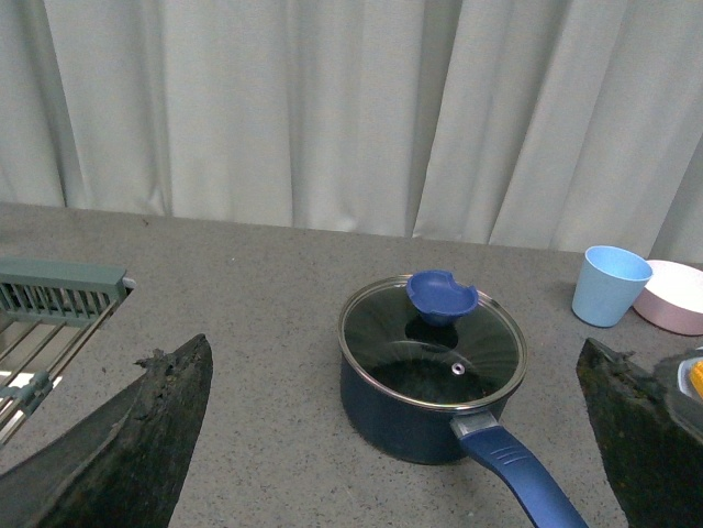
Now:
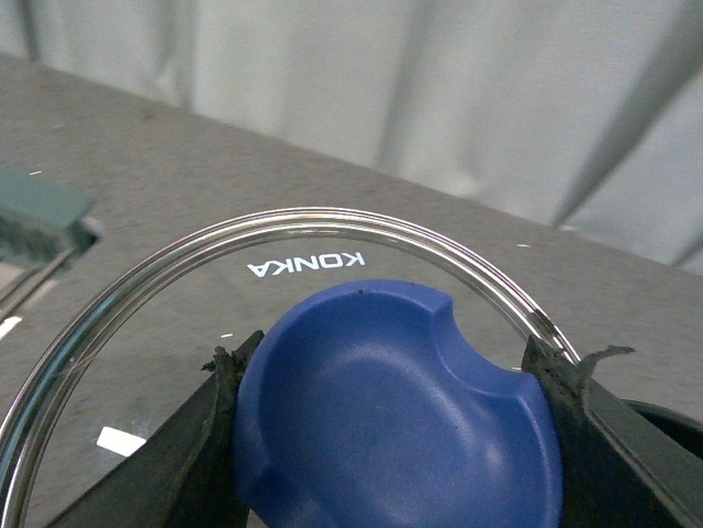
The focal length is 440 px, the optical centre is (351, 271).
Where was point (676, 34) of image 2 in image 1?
[418, 123]
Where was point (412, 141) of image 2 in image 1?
[310, 205]
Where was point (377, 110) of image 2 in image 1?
[284, 191]
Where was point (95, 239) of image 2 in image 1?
[130, 290]
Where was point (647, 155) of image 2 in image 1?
[432, 182]
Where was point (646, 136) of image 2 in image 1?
[426, 173]
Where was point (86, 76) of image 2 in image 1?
[102, 209]
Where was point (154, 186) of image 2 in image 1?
[160, 257]
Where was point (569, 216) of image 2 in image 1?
[413, 227]
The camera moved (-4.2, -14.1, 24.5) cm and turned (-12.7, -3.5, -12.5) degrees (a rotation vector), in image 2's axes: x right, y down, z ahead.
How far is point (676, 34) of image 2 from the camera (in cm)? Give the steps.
In image 1: (418, 123)
Lens distortion: small
Corrected for the turn = (418, 123) rotated by (12.7, 3.5, 12.5) degrees = (500, 26)
Shift in x = 500 - 676 = -176 px
Pixels from centre = 500 - 351 = 149 px
Depth = (focal length × move right - pixels from centre × move ahead) / shift = (440 × (-4.2) - 149 × 24.5) / (-176) = (-1848 - 3650.5) / (-176) = -5498.5 / (-176) = 31.2 cm
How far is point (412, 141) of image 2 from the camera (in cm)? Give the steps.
In image 1: (310, 205)
Lens distortion: small
Corrected for the turn = (310, 205) rotated by (12.7, 3.5, 12.5) degrees = (362, 96)
Shift in x = 362 - 412 = -50 px
Pixels from centre = 362 - 351 = 11 px
Depth = (focal length × move right - pixels from centre × move ahead) / shift = (440 × (-4.2) - 11 × 24.5) / (-50) = (-1848 - 269.5) / (-50) = -2117.5 / (-50) = 42.4 cm
